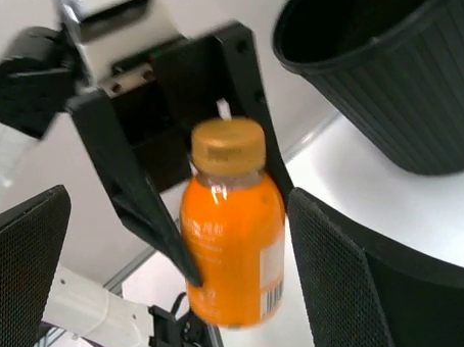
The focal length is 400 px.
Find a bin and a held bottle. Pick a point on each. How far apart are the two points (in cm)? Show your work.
Bin: at (410, 52), depth ≈ 38.2 cm
Held bottle: at (238, 241), depth ≈ 20.9 cm
Offset in the image plane ≈ 23.2 cm
Depth offset = 38.2 - 20.9 = 17.3 cm
Straight-line distance = √(offset in the image plane² + depth offset²) = √(23.2² + 17.3²) = 28.9 cm
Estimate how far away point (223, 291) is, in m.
0.220
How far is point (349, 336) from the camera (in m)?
0.091
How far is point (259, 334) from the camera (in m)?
0.605
